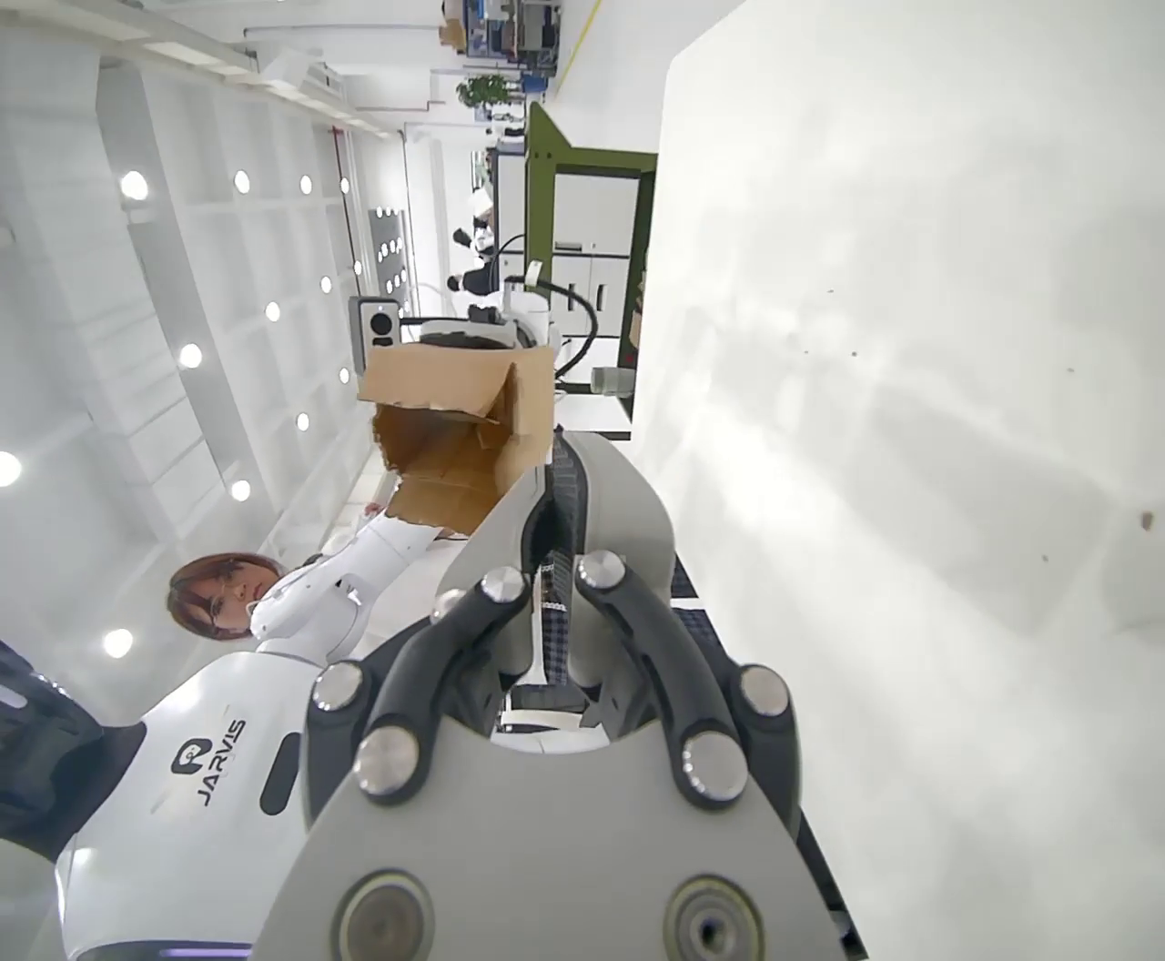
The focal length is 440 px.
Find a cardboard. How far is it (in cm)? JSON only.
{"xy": [447, 461], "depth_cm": 26.4}
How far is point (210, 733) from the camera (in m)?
0.359
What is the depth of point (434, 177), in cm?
545.5
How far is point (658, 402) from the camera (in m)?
0.638
